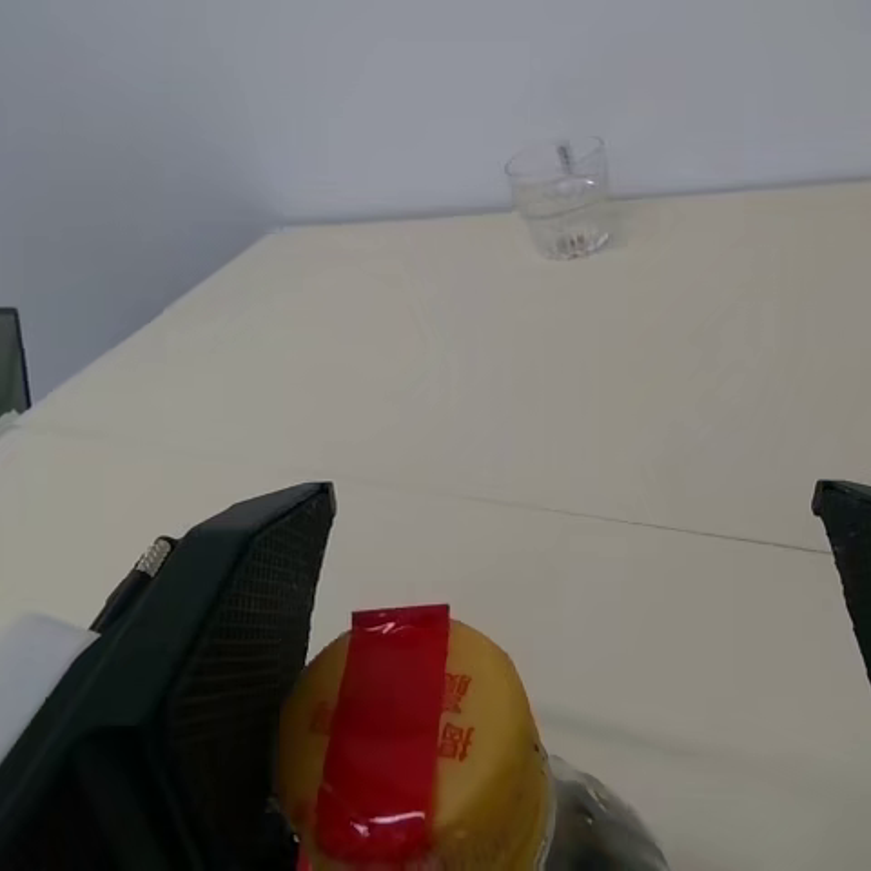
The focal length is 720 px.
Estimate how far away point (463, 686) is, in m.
0.076
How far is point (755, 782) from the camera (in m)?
0.243
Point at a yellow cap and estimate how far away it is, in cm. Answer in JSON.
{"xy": [494, 793], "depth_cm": 6.9}
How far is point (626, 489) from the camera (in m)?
0.384
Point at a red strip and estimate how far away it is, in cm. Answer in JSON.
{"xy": [376, 793], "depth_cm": 6.7}
